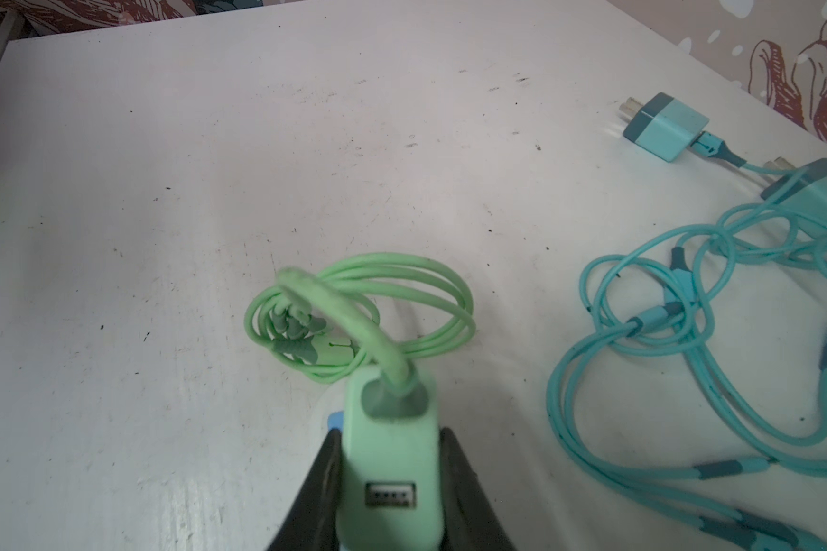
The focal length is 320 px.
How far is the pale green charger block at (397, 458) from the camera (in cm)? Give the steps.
Physical span ≈ 2.3 cm
Endpoints: (343, 458), (439, 458)
Apparent span = 439 - 343 = 96 px
Depth = focal length * physical span / apparent span = 320 * 2.3 / 96 = 7.7 cm
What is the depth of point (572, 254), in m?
0.22
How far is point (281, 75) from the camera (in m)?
0.32
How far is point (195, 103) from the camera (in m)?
0.29
